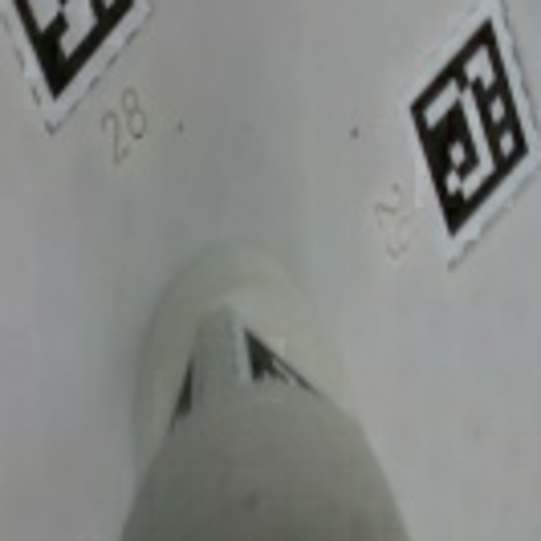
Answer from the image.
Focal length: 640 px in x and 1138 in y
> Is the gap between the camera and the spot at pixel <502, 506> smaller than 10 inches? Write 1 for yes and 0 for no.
1
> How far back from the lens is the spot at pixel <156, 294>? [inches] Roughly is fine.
5 inches
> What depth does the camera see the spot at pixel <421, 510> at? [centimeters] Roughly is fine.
15 centimeters
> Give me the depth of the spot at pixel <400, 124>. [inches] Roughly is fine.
6 inches
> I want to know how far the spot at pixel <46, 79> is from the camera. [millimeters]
127 millimeters
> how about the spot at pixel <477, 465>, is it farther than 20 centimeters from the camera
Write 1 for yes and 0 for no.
0
